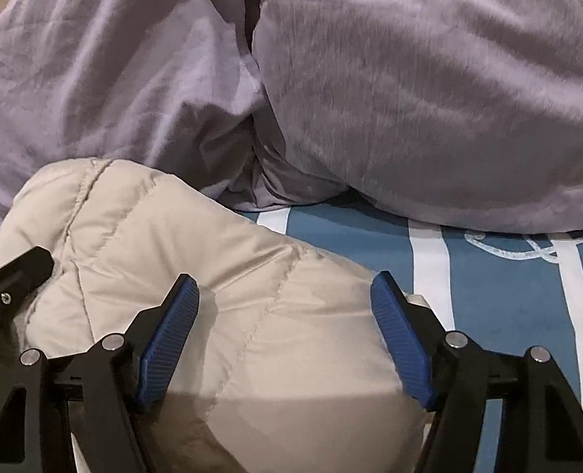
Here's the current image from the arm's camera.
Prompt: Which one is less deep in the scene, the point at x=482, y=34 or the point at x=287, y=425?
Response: point at x=287, y=425

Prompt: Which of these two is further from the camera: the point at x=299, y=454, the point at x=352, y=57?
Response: point at x=352, y=57

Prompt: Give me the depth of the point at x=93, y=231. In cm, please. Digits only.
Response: 13.3

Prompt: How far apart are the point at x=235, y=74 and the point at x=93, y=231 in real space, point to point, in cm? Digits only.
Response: 15.4

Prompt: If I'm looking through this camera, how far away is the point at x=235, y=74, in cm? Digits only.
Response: 20.9

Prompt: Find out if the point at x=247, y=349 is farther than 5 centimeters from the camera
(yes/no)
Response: Yes.

